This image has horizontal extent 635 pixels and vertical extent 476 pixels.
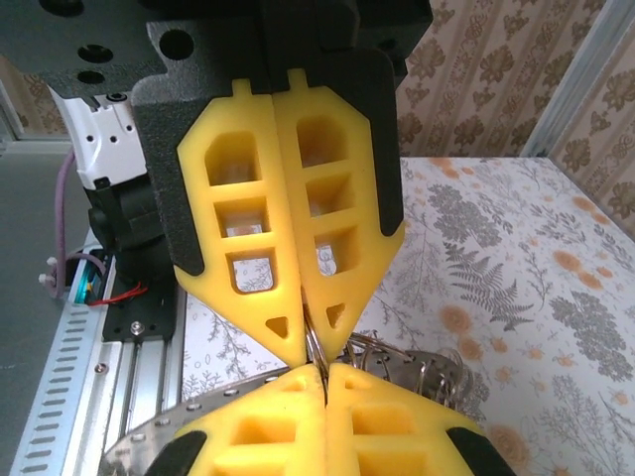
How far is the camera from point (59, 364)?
382 mm

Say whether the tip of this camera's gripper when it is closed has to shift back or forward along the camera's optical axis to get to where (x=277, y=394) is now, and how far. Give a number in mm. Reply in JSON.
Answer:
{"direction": "back", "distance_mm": 18}

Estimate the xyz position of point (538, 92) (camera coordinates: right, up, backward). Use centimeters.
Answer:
(43.9, 29.3, -77.3)

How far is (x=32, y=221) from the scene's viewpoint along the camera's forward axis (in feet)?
1.669

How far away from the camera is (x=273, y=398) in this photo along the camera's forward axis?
7.4cm

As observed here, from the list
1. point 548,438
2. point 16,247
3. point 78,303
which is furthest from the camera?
point 16,247

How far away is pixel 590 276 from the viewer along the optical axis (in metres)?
0.565

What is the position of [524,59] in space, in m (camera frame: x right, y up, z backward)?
(0.380, 0.333, -0.714)

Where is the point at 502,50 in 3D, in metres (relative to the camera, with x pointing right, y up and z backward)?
(0.331, 0.341, -0.696)

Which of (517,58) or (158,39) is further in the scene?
(517,58)

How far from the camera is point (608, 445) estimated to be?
390 millimetres

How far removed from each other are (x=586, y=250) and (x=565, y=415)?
0.304 metres

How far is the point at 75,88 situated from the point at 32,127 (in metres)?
0.697

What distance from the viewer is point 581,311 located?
1.685ft

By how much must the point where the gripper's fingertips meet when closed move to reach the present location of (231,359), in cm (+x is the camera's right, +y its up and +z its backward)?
(-9.5, -9.3, -31.5)

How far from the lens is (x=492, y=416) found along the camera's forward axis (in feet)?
1.306

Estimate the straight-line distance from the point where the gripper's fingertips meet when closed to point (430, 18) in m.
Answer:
0.101

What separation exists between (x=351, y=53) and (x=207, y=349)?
1.282 ft

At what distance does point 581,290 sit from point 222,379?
49.8 centimetres

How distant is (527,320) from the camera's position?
1.613 ft

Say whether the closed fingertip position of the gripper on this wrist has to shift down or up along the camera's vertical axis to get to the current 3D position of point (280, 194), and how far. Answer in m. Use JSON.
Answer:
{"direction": "up", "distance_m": 0.044}

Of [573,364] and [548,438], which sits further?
[573,364]

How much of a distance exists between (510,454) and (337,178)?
0.407 meters

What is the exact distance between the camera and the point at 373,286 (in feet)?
0.296

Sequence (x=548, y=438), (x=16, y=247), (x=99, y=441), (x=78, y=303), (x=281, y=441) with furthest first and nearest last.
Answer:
1. (x=16, y=247)
2. (x=78, y=303)
3. (x=548, y=438)
4. (x=99, y=441)
5. (x=281, y=441)

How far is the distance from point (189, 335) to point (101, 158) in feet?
0.662

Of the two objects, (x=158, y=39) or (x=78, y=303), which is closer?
(x=158, y=39)
